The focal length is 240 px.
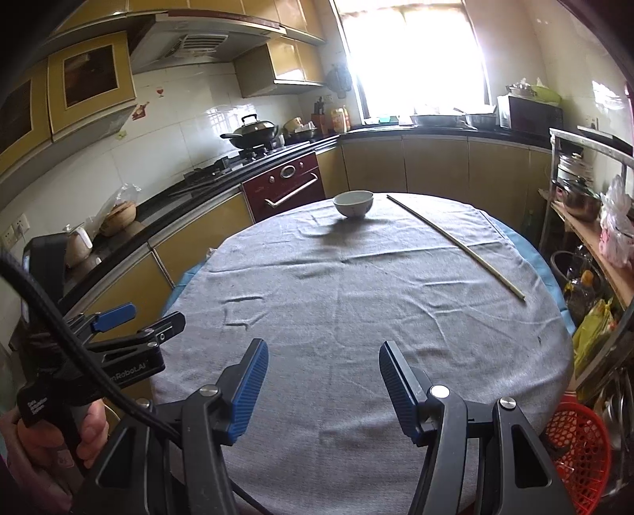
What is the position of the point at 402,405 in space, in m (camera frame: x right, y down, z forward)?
(0.032, 0.050, 0.083)

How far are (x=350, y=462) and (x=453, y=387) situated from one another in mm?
147

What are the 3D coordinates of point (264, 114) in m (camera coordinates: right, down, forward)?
(-0.450, -1.312, 1.581)

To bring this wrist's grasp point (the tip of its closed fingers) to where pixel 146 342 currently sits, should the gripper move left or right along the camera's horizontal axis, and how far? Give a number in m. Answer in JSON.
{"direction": "left", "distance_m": 0.118}

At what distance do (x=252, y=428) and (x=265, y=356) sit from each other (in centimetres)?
20.6

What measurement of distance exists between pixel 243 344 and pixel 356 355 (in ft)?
0.60

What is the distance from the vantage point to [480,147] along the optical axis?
1.08m

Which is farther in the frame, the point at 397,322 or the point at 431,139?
the point at 431,139

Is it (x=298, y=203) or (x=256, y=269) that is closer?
(x=256, y=269)

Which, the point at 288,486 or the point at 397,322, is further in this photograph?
the point at 397,322

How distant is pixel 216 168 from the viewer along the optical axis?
0.97m

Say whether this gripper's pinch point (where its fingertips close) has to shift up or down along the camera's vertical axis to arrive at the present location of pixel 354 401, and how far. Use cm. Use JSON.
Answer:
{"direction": "down", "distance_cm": 10.9}

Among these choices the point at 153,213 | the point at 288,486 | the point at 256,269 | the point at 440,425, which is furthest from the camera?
the point at 153,213

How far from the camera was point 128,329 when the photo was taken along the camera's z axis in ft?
1.76

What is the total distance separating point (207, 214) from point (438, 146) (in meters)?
1.35

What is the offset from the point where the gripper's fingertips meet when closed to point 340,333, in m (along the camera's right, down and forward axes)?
(0.027, 0.044, 0.224)

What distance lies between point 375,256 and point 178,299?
0.47 metres

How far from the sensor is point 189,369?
0.34 metres

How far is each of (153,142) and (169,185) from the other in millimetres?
277

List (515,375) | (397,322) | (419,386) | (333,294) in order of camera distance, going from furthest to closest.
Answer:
(333,294) > (397,322) > (515,375) > (419,386)

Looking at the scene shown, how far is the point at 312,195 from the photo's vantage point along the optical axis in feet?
4.17

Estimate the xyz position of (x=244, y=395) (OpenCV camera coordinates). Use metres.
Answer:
(-0.030, 0.046, 0.085)

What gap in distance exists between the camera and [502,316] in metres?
0.29

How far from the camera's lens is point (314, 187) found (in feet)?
4.17

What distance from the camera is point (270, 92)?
1446mm

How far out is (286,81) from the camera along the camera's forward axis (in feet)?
4.16

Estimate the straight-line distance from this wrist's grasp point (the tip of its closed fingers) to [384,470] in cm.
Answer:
18.0
